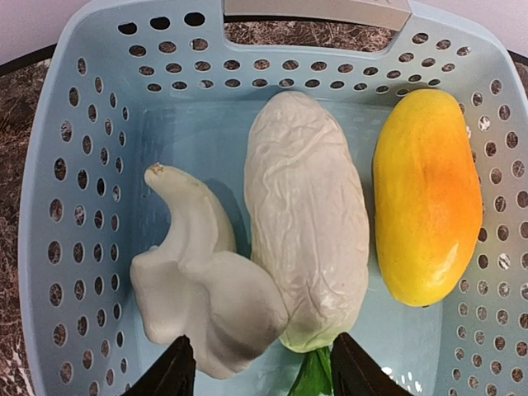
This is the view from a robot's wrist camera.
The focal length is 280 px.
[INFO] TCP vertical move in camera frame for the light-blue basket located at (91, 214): up
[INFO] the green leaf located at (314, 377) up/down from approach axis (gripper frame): 3.7 cm down
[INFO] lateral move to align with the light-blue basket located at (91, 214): 7.4 cm to the left
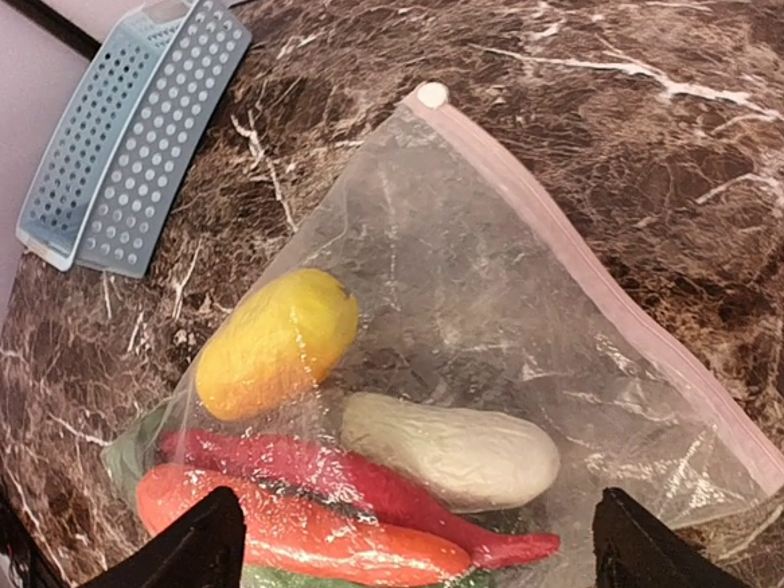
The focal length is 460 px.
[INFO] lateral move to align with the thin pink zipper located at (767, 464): 13.9 cm to the right
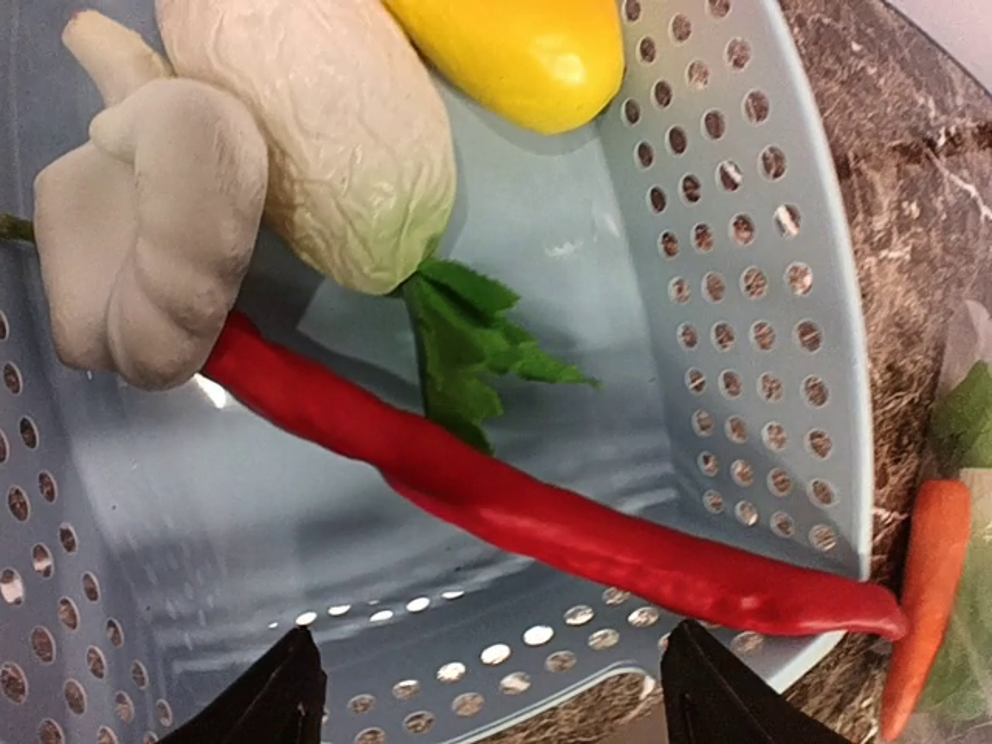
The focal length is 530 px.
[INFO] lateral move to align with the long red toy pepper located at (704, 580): 5.0 cm to the right
